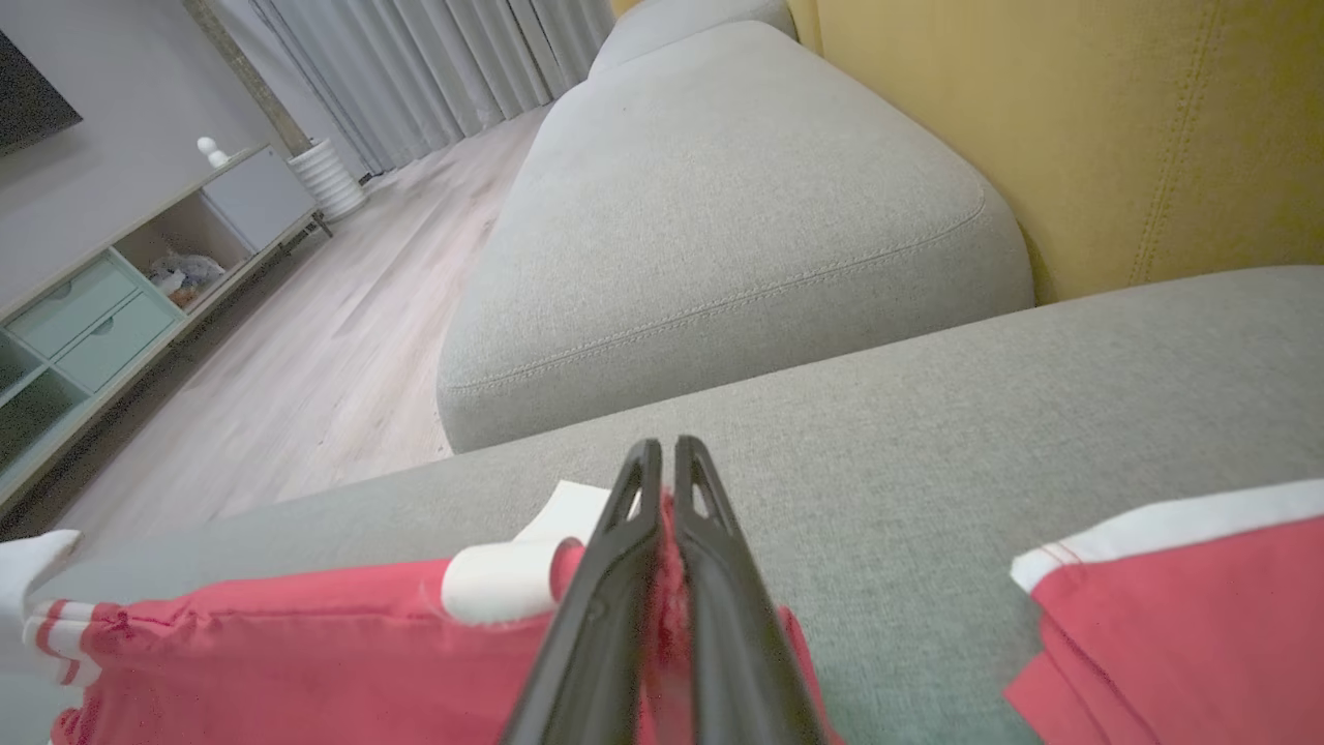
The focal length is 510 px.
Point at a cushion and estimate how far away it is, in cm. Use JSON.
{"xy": [747, 231], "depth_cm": 43.4}
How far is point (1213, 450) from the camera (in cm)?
17.6
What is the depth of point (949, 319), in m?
0.403
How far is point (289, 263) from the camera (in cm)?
255.1
